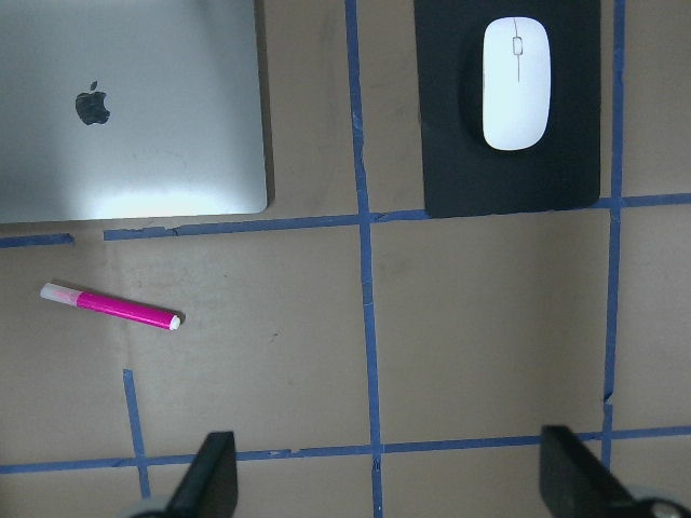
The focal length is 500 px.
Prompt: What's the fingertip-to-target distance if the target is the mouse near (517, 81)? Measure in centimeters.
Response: 36.9 cm

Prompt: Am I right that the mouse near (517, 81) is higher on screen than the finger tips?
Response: yes

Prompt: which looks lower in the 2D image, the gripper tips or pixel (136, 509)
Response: pixel (136, 509)

